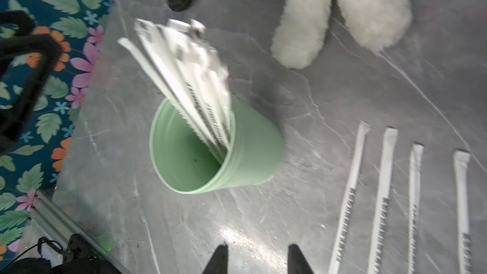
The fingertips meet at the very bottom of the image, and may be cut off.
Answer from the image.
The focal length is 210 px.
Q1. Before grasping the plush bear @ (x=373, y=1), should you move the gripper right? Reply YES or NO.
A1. YES

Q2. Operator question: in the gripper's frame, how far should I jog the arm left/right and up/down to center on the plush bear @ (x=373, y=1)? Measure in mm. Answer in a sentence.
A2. The sideways and vertical offset from the gripper's axis to the plush bear @ (x=373, y=1) is 140 mm to the right and 111 mm up.

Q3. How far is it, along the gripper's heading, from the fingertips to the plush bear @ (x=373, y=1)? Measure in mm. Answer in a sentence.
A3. Counting only the direction the gripper points, the plush bear @ (x=373, y=1) is ahead of the jaw tips by 225 mm.

